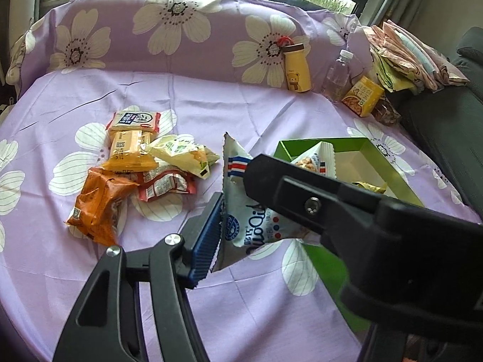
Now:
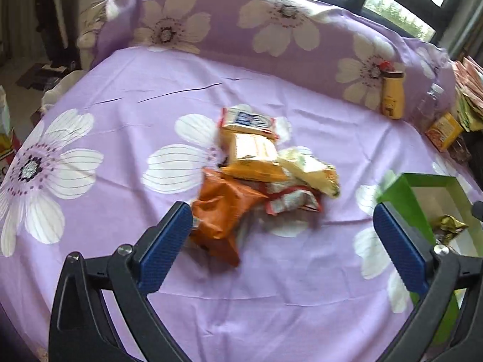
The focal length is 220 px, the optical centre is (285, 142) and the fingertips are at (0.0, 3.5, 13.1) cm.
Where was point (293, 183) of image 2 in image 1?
[165, 169]
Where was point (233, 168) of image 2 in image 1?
[110, 163]
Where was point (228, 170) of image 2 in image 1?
[107, 165]
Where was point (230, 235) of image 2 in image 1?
[103, 221]
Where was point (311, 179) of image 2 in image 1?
[180, 163]
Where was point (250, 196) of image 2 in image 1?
[119, 185]
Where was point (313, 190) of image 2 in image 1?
[183, 173]
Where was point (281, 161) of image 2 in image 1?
[149, 150]
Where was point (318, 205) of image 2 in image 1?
[189, 187]
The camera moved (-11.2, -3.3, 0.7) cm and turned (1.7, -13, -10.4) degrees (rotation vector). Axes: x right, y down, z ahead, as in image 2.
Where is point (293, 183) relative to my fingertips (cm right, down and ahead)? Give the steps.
Match in image 1: (165, 169)
Lens distortion: too large to triangulate
Depth by eye ~ 28.0 cm
Right of the camera = (x - centre x) * depth / focal length = (293 - 285) * 28.0 / 220 = 1.0 cm
Down from the camera = (y - centre y) * depth / focal length = (183 - 142) * 28.0 / 220 = 5.2 cm
From the fingertips = (right, down, depth) - fingertips = (1.0, 5.2, 28.0) - (0.0, 3.5, 13.1) = (1.0, 1.7, 14.9) cm
Would closing now pinch that exact spot? no
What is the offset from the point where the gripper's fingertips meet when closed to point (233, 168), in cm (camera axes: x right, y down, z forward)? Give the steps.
Match in image 1: (110, 163)
Lens distortion: too large to triangulate
Depth by eye ~ 25.0 cm
Right of the camera ~ -6.1 cm
Down from the camera ~ 3.1 cm
From the fingertips = (right, down, depth) - fingertips = (-6.1, 3.1, 25.0) - (0.0, 3.5, 13.1) = (-6.1, -0.4, 11.9) cm
Would closing now pinch that exact spot? no
